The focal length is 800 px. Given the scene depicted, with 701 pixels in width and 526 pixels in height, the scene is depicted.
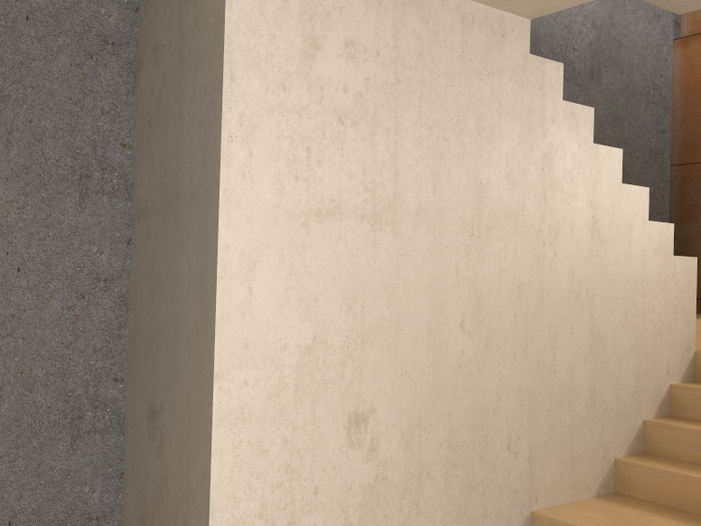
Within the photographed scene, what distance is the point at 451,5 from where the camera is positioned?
11.4 feet

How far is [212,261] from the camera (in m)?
2.83

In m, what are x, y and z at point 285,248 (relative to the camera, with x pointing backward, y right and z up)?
(-2.97, -0.24, 0.06)

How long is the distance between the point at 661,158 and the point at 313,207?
3.74 metres

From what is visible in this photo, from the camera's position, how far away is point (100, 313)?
336cm

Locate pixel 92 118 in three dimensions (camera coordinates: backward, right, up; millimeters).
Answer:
(-3341, -1076, 601)

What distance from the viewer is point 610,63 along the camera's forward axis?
548cm

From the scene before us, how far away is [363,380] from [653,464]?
1.80 m

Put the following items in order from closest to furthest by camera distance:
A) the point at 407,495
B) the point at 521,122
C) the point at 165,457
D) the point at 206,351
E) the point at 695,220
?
the point at 206,351
the point at 165,457
the point at 407,495
the point at 521,122
the point at 695,220

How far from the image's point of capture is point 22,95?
125 inches

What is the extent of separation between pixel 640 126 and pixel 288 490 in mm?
3976

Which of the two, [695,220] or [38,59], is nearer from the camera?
[38,59]

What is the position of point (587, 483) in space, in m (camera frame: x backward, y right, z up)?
(-4.05, 1.20, -1.11)

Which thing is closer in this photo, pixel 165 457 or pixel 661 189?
pixel 165 457

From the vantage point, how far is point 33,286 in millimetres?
3198

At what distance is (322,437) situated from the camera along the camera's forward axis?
3.07 metres

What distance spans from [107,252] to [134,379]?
0.54 metres

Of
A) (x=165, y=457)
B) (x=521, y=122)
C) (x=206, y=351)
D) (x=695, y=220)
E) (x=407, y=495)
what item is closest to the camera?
(x=206, y=351)

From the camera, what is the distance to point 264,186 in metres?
2.91

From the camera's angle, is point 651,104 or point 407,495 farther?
point 651,104

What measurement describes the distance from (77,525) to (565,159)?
109 inches

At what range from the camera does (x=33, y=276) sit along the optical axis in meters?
3.20

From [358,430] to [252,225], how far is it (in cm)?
93
